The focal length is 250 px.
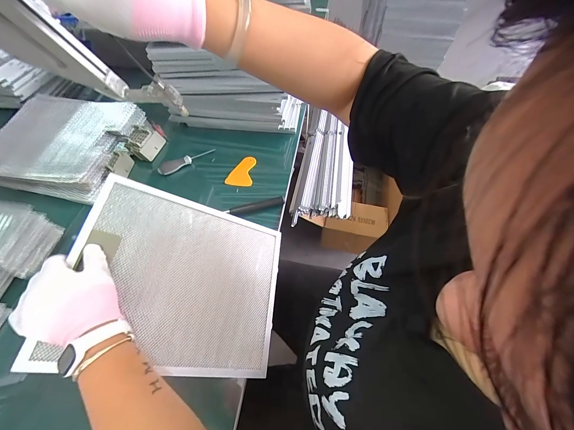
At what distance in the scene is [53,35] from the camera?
22.4cm

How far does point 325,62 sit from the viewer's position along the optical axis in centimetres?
31.3

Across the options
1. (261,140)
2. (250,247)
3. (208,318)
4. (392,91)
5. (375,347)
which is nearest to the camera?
(375,347)

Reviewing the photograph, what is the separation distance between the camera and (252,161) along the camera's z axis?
2.230 ft

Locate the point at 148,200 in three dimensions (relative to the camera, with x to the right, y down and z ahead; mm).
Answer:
(-242, -26, 432)

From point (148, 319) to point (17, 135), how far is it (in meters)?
0.68

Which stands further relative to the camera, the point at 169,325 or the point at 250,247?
the point at 250,247

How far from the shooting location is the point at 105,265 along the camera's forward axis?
0.34m

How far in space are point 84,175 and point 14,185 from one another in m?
0.25

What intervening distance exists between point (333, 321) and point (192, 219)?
12.26 inches

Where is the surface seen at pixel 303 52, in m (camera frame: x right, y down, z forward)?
(0.020, -0.193, 0.294)

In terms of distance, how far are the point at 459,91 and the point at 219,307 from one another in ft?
1.56

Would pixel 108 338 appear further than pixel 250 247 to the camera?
No

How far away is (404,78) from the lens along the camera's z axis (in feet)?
0.91

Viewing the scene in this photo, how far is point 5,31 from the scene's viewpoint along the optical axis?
219mm

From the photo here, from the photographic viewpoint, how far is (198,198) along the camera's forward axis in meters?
1.00

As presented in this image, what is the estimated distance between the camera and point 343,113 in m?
0.34

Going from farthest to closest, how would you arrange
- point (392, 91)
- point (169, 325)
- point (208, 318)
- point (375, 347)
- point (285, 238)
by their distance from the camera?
point (285, 238)
point (208, 318)
point (169, 325)
point (392, 91)
point (375, 347)

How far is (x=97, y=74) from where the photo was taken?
25.8cm

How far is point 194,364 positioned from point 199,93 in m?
0.60

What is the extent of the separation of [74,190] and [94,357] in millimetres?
535

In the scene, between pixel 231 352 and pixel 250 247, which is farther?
pixel 250 247

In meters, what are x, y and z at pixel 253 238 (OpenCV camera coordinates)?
(-0.072, 0.049, 0.531)
